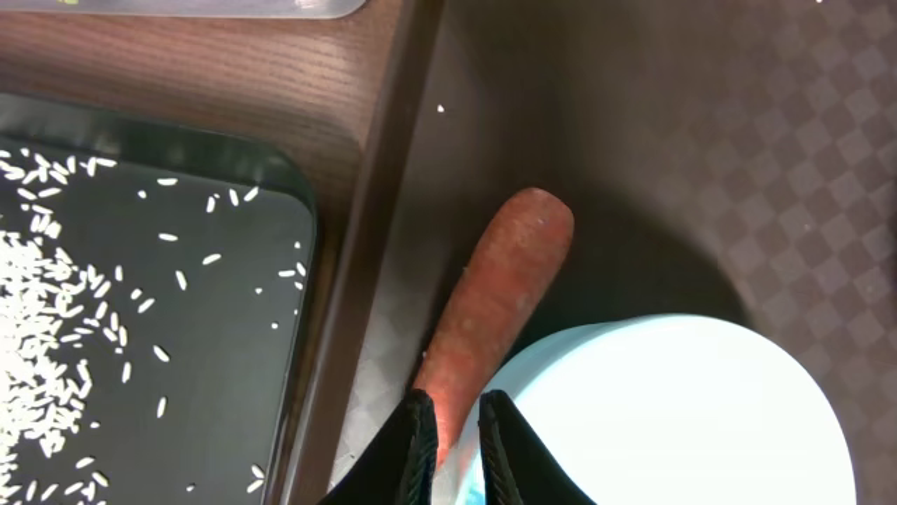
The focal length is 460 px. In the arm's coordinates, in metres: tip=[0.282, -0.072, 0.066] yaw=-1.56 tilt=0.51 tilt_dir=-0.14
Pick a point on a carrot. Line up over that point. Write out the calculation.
Carrot: pixel (519, 257)
Spot straight below the gripper: (435, 367)
Error right in the image ≈ 0.025 m
Error up in the image ≈ 0.035 m
Image right, in the arm's axes = (cos(yaw), sin(yaw)) = (cos(-1.56), sin(-1.56)) = (0.011, -1.000)
Image up, in the arm's axes = (-sin(yaw), cos(yaw)) = (1.000, 0.011)
Move = error right × image right + error up × image up = 0.025 × (0.011, -1.000) + 0.035 × (1.000, 0.011) = (0.035, -0.025) m
New position = tip + move = (0.282, -0.072) + (0.035, -0.025) = (0.317, -0.097) m
Length of the move = √(0.035² + (-0.025)²) = 0.043 m
Lined up before the move (within 0.02 m)? 0.043 ≥ 0.02, so no
